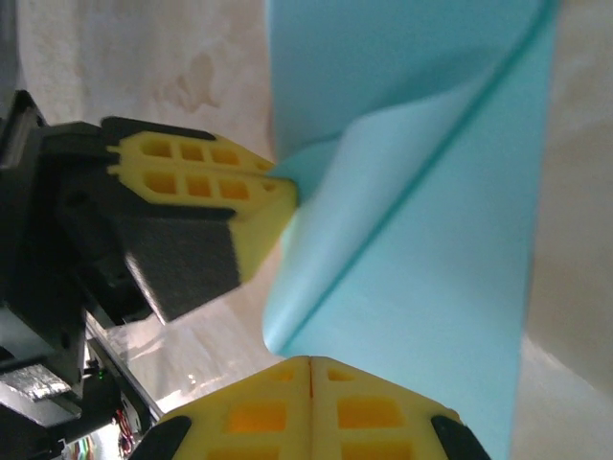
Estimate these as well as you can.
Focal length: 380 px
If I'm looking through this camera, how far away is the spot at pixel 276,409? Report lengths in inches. Around 2.7 inches
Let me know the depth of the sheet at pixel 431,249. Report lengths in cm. Around 11.3 centimetres
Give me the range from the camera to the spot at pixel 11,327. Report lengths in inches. Around 3.4 inches
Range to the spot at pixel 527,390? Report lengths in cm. Around 10.0 centimetres
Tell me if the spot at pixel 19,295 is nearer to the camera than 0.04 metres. No
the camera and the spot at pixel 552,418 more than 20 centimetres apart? No
